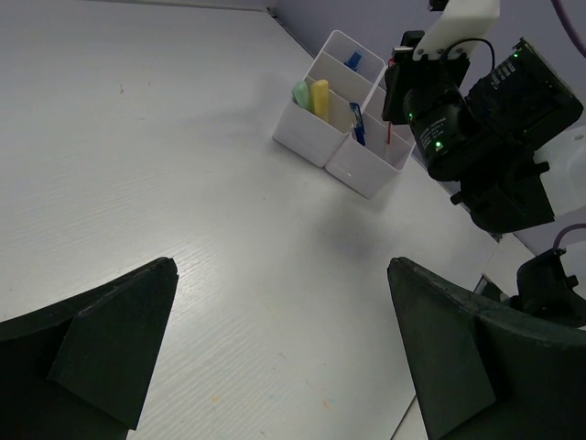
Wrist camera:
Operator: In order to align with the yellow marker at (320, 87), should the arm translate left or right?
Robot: That's right.
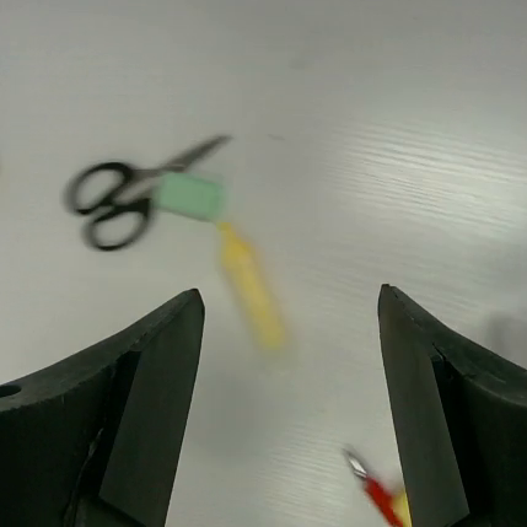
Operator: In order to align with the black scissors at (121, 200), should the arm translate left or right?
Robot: That's left.
